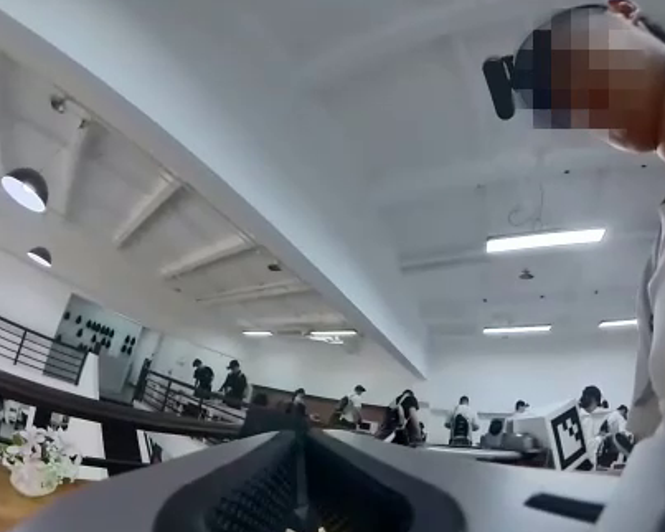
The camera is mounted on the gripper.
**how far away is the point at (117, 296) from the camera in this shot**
Somewhere near 4.79 m.

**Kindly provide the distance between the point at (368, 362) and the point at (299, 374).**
About 1.79 m, straight-line.

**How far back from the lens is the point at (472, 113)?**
Close to 2.12 m.

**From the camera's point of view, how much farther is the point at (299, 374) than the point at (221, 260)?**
1.20 m, approximately.

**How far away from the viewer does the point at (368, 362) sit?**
I'd estimate 5.63 m.

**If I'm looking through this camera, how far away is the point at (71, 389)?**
I'd say 3.19 m.

